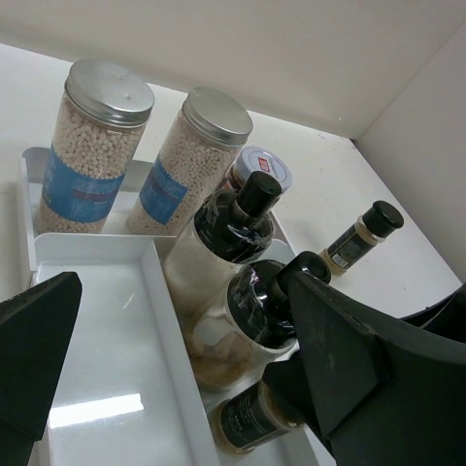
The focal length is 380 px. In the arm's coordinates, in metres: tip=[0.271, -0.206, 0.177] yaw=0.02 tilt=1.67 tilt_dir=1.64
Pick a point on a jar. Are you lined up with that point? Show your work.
Jar: at (106, 107)
Where the gripper would land if it went straight down: (80, 419)
Gap right in the image ~ -0.050 m, after correcting for the viewing angle (in raw pixels, the point is right of the landing spot)
Gap up in the image ~ 0.129 m
Image right, in the arm's axes = (cos(yaw), sin(yaw)) = (cos(0.02), sin(0.02)) = (1.000, 0.020)
Image up, in the arm's axes = (-sin(yaw), cos(yaw)) = (-0.020, 1.000)
Move = gap right * image right + gap up * image up = -0.050 * (1.000, 0.020) + 0.129 * (-0.020, 1.000) = (-0.053, 0.128) m
New position = tip + move = (0.271, -0.206) + (-0.053, 0.128) = (0.218, -0.078) m
Length of the move = sqrt((-0.053)**2 + 0.128**2) = 0.139 m
Lined up (within 0.02 m)? 0.139 >= 0.02, so no
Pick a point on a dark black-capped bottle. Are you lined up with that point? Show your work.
Dark black-capped bottle: at (228, 232)
Where the gripper would land if it went straight down: (80, 419)
Gap right in the image ~ 0.055 m
Gap up in the image ~ 0.098 m
Image right, in the arm's axes = (cos(yaw), sin(yaw)) = (cos(0.02), sin(0.02)) = (1.000, 0.020)
Image up, in the arm's axes = (-sin(yaw), cos(yaw)) = (-0.020, 1.000)
Move = gap right * image right + gap up * image up = 0.055 * (1.000, 0.020) + 0.098 * (-0.020, 1.000) = (0.053, 0.099) m
New position = tip + move = (0.271, -0.206) + (0.053, 0.099) = (0.324, -0.107) m
Length of the move = sqrt(0.053**2 + 0.099**2) = 0.112 m
Lined up (within 0.02 m)? 0.112 >= 0.02, so no
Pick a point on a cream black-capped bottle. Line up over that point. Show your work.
Cream black-capped bottle: at (382, 220)
Where the gripper would land if it went straight down: (80, 419)
Gap right in the image ~ 0.264 m
Gap up in the image ~ 0.222 m
Image right, in the arm's axes = (cos(yaw), sin(yaw)) = (cos(0.02), sin(0.02)) = (1.000, 0.020)
Image up, in the arm's axes = (-sin(yaw), cos(yaw)) = (-0.020, 1.000)
Move = gap right * image right + gap up * image up = 0.264 * (1.000, 0.020) + 0.222 * (-0.020, 1.000) = (0.260, 0.227) m
New position = tip + move = (0.271, -0.206) + (0.260, 0.227) = (0.531, 0.021) m
Length of the move = sqrt(0.260**2 + 0.227**2) = 0.345 m
Lined up to begin with (within 0.02 m)? 0.345 >= 0.02, so no
